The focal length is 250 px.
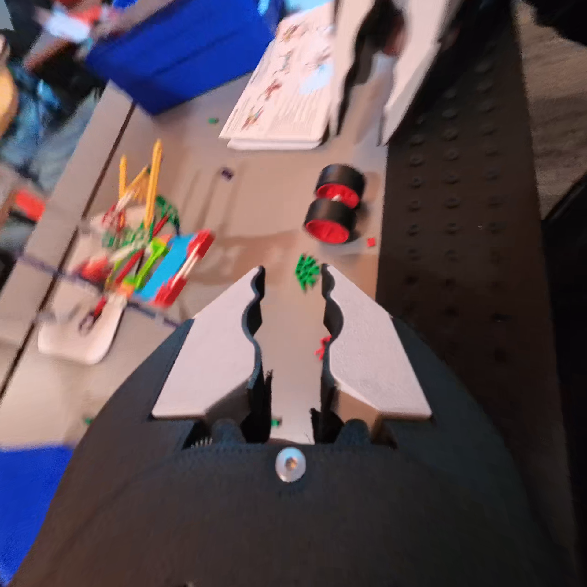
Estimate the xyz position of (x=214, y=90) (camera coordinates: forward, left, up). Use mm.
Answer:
(404, 130, 333)

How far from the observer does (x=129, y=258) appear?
0.257 metres

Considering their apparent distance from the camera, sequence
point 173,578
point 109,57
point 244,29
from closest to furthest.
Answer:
point 173,578, point 244,29, point 109,57

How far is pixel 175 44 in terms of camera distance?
346 mm

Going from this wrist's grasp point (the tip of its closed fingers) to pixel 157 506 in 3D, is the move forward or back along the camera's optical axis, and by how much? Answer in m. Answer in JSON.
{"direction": "back", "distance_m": 0.108}

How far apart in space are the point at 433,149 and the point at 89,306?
44.0 cm

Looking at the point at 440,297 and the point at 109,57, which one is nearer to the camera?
the point at 440,297

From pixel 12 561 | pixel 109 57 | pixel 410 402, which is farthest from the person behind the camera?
pixel 109 57

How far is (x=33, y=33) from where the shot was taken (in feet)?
6.393

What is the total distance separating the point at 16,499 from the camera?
0.177 m

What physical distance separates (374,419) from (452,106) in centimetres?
26.1

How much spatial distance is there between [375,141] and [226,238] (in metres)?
0.187

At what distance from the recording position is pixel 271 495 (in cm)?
4.5

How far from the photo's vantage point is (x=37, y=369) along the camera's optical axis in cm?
34.5

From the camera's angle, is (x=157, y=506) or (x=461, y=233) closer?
(x=157, y=506)

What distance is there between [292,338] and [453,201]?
0.538 feet

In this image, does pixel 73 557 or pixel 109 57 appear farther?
pixel 109 57

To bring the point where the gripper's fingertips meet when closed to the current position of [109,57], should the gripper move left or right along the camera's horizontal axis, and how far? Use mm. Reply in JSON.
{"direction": "left", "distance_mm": 273}

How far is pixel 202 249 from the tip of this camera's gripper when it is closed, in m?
0.070

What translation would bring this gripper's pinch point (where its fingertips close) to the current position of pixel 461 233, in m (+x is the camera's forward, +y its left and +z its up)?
(0.020, -0.117, 0.027)

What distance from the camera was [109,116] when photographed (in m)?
0.540

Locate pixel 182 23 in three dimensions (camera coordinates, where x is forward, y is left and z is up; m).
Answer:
(0.321, 0.145, 0.353)

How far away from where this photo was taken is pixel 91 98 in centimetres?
312.4

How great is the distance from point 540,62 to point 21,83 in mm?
5305

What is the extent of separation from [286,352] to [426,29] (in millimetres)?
254

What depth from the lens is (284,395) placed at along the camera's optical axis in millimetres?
205

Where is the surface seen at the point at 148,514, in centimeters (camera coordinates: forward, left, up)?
(4.3, 2.5, -3.8)
